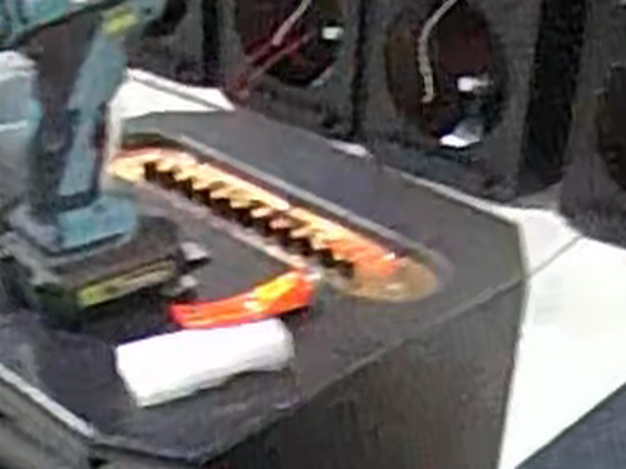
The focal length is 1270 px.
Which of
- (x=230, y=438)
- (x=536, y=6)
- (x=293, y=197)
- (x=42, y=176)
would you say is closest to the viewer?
(x=230, y=438)

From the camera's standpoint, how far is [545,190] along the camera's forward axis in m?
2.136

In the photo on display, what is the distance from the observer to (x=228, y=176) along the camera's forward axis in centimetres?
89.9

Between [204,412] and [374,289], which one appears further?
[374,289]

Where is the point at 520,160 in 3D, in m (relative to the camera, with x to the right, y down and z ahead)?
(0.352, -0.125, 2.158)

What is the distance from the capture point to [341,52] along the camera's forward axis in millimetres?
2168

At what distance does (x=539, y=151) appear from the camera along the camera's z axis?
2127 millimetres

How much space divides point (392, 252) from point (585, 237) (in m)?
1.296

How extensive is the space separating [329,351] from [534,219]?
1.525m

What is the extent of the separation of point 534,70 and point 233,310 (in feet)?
4.651

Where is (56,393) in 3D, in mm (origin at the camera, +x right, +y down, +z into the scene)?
(-131, 82, 652)

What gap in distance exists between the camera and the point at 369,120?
221.2 centimetres

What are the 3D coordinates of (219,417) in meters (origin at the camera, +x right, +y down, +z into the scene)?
(-0.046, 0.091, 0.632)

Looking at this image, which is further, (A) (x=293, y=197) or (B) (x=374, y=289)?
(A) (x=293, y=197)

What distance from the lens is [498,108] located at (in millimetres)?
2101

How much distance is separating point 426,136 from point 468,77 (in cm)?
14.8

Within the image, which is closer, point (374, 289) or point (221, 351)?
point (221, 351)

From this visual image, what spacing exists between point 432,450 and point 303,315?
124mm

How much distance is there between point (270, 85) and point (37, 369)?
156.7cm

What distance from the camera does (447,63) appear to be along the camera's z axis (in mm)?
2095

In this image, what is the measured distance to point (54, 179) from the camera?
2.279ft

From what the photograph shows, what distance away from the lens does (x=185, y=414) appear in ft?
2.088

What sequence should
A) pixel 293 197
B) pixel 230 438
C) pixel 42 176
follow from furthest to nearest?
pixel 293 197, pixel 42 176, pixel 230 438
